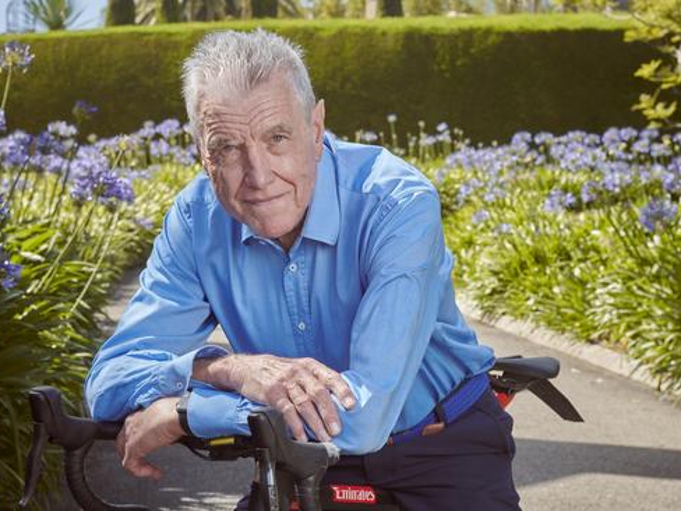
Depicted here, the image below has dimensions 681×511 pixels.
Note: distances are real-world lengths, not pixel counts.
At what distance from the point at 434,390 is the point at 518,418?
4920 mm

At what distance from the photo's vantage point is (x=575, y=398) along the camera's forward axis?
25.4ft

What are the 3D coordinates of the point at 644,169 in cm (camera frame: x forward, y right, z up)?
(1245, 271, 77)

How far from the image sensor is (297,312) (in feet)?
8.18

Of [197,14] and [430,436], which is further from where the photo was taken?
[197,14]

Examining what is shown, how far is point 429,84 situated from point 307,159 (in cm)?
2003

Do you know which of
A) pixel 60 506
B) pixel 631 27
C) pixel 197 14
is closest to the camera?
pixel 60 506

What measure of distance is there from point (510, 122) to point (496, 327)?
12.0 metres

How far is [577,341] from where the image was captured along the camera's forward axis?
918cm

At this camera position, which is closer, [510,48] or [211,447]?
[211,447]

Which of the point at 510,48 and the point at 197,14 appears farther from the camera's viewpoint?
the point at 197,14

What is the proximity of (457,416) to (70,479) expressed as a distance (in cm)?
75

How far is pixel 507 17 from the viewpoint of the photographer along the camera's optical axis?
77.7ft

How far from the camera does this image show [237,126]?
2.21 meters

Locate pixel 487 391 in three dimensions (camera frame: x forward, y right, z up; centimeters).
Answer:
(267, 28, -26)

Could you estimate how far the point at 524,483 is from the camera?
5994 millimetres

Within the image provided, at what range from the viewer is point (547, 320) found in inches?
381

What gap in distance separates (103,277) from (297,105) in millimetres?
8246

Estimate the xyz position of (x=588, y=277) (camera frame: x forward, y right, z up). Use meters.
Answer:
(9.58, 1.70, -0.15)

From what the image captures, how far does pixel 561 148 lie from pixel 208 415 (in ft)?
38.4

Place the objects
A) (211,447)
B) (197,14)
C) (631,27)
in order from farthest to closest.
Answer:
(197,14)
(631,27)
(211,447)

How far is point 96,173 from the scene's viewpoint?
6.61 m

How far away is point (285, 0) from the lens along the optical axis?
5773cm
